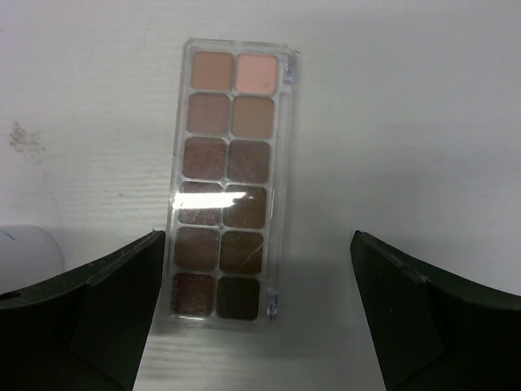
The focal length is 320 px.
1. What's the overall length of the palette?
13.2 centimetres
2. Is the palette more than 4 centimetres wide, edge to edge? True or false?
true
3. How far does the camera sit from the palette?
14.6 centimetres
